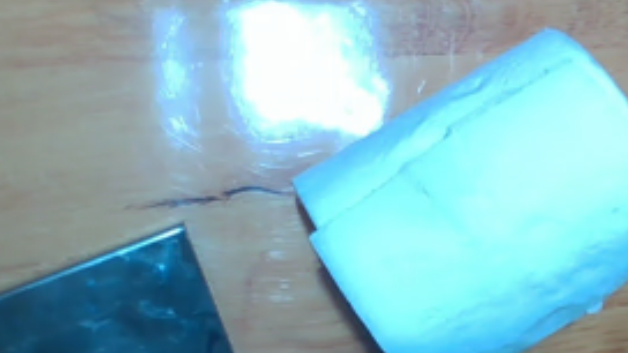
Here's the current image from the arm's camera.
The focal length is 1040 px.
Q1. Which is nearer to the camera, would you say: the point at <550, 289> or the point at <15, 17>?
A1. the point at <550, 289>

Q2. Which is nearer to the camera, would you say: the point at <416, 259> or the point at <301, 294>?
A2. the point at <416, 259>

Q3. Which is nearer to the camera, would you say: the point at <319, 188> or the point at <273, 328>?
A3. the point at <319, 188>

